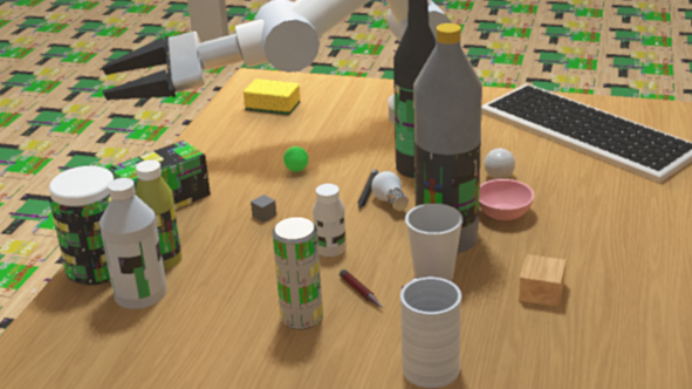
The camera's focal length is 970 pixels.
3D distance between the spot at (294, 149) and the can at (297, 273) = 0.4 m
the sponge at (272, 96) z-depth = 1.7 m
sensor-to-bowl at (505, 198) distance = 1.4 m
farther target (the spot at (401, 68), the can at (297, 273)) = the spot at (401, 68)
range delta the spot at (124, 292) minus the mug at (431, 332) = 0.2 m
